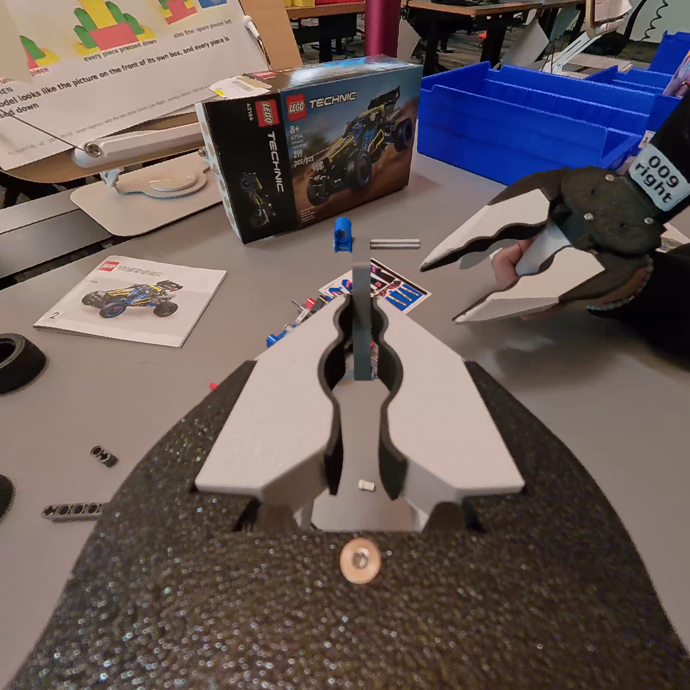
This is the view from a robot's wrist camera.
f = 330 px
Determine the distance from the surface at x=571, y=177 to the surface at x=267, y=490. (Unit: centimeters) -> 27.3
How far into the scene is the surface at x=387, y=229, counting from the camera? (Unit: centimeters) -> 40.7
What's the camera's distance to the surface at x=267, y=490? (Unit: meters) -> 0.066
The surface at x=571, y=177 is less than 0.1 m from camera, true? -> No.
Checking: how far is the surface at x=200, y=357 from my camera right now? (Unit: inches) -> 11.2
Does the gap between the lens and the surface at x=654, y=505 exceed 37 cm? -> No.
